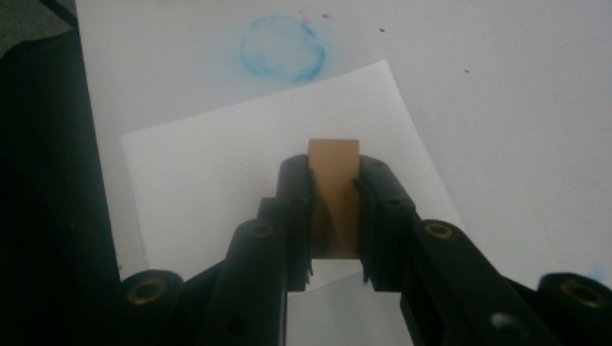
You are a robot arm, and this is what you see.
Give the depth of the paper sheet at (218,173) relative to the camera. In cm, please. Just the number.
15.6
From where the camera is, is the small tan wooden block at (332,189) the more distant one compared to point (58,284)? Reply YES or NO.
NO
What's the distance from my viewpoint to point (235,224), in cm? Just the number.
15.1
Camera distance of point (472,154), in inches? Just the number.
6.8
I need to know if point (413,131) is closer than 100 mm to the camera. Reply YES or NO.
NO
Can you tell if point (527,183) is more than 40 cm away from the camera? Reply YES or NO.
NO
